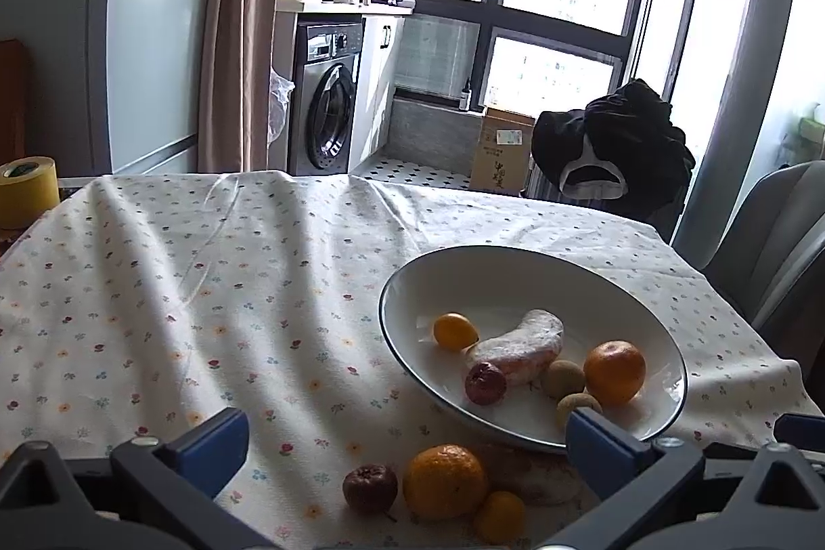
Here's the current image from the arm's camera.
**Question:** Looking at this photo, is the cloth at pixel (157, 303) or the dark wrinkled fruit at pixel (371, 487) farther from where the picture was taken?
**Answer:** the cloth

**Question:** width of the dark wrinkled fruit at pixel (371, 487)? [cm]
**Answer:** roughly 2.5 centimetres

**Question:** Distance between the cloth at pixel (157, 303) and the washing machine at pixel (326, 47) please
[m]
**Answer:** roughly 1.651 metres

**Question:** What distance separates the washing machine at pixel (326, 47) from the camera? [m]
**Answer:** roughly 1.682 metres

